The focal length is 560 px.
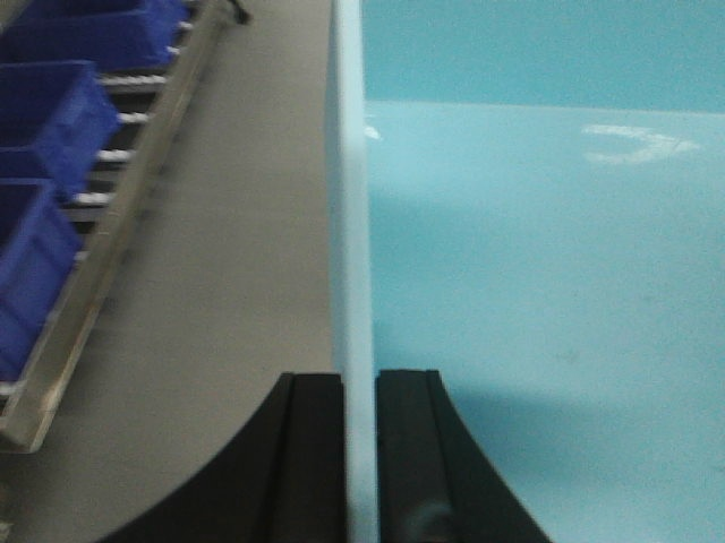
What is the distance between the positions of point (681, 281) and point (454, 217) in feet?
0.277

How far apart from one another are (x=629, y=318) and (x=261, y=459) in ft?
0.521

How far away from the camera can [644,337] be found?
192mm

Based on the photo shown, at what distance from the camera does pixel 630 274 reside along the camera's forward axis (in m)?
0.202

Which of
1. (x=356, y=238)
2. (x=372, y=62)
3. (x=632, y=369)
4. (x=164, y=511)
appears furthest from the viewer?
(x=372, y=62)

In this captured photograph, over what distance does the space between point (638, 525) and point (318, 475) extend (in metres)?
0.129

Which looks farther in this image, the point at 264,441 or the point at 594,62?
the point at 594,62

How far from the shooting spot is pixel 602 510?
0.163 m

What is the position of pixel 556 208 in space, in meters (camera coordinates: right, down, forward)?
(0.079, -0.014, 0.208)

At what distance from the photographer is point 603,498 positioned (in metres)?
0.165

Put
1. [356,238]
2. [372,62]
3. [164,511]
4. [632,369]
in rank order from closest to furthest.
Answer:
[164,511] < [356,238] < [632,369] < [372,62]

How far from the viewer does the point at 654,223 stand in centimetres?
20.9

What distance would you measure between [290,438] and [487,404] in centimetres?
10.7

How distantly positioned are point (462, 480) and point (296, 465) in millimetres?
24

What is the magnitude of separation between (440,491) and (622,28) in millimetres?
212

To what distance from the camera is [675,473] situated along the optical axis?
0.570ft

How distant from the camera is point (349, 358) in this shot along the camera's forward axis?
0.098 meters

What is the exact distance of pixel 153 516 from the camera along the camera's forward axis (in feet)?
0.222

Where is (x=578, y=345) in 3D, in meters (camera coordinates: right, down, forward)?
(0.078, 0.033, 0.188)

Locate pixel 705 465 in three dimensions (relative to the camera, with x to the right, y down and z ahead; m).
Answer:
(0.113, 0.069, 0.176)

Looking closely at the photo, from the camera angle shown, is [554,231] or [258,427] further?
[554,231]

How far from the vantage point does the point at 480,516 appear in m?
0.070

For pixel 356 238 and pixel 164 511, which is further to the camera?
pixel 356 238
